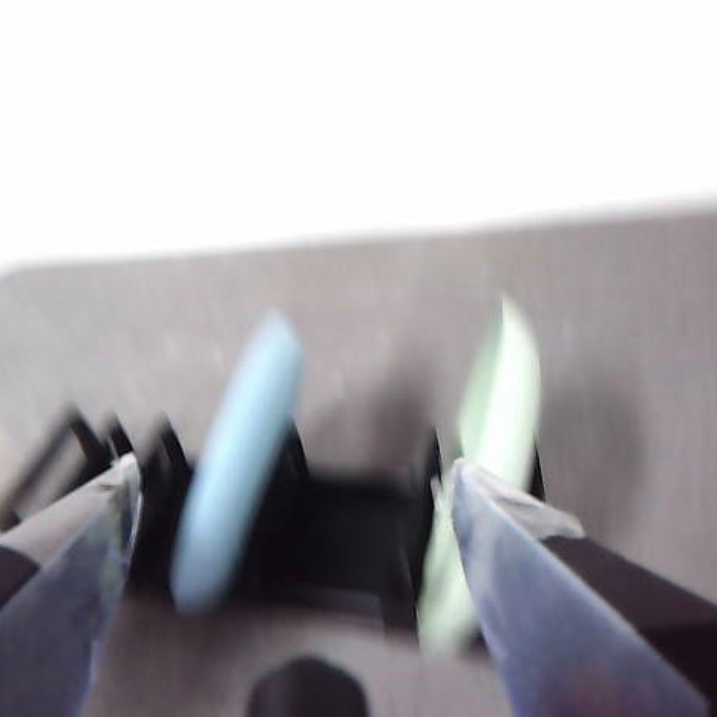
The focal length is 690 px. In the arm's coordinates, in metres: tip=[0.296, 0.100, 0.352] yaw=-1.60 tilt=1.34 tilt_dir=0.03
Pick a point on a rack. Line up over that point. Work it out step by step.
Rack: pixel (316, 524)
Going straight down, the gripper lands: below the image
Offset right in the image ≈ -0.063 m
Offset up in the image ≈ 0.265 m
Image right, in the arm's axes = (cos(yaw), sin(yaw)) = (cos(-1.60), sin(-1.60)) = (-0.029, -1.000)
Image up, in the arm's axes = (-sin(yaw), cos(yaw)) = (1.000, -0.029)
Move = offset right · image right + offset up · image up = -0.063 · (-0.029, -1.000) + 0.265 · (1.000, -0.029) = (0.267, 0.055) m
New position = tip + move = (0.296, 0.100) + (0.267, 0.055) = (0.563, 0.155) m
Length of the move = √(0.267² + 0.055²) = 0.273 m
Lined up already (within 0.02 m)? 0.273 ≥ 0.02, so no
